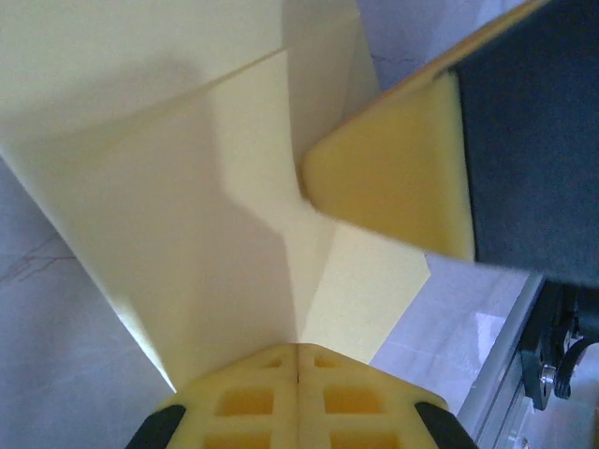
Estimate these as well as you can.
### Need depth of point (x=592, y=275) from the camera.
0.066 metres.

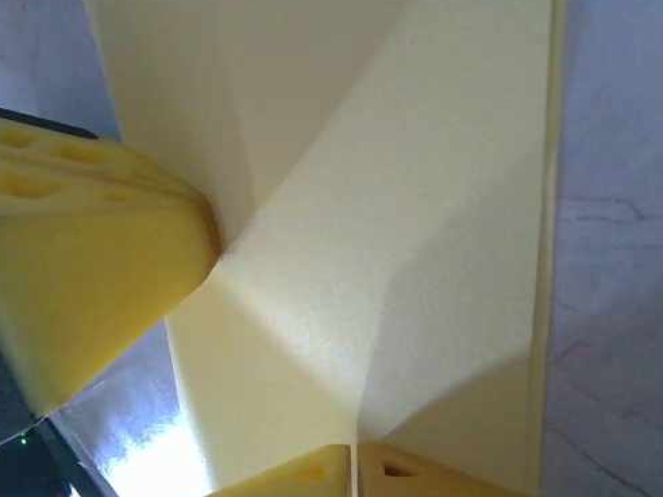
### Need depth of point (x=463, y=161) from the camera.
0.058 metres.

